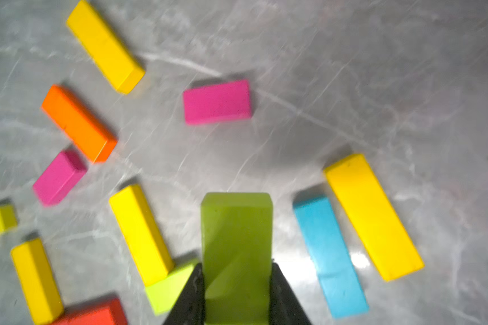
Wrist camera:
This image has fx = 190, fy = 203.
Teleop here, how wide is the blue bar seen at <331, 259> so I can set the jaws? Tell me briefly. roughly 2.8 cm
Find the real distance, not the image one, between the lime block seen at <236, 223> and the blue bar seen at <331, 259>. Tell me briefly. About 11.9 cm, straight-line.
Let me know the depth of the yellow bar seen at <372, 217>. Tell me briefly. It's about 14.6 cm away.
